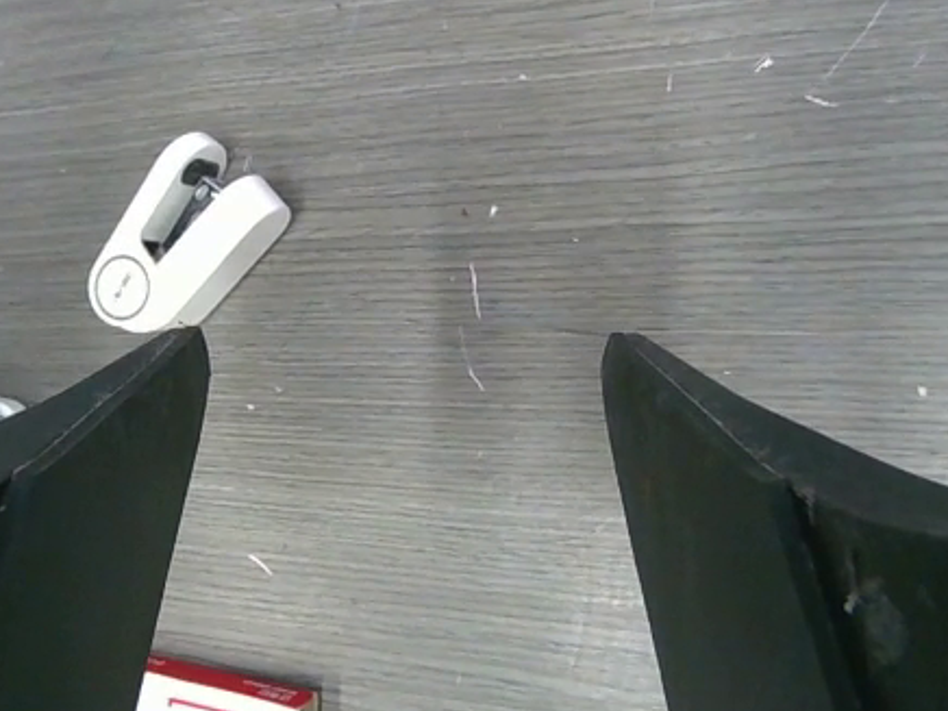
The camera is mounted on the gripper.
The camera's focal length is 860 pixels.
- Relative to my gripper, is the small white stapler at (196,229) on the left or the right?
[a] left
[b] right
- a
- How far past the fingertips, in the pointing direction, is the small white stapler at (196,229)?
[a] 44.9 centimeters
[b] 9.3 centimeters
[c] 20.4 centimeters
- b
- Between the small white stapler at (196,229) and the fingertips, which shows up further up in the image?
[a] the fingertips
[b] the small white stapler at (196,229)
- b
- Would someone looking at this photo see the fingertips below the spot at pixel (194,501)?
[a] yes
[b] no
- b
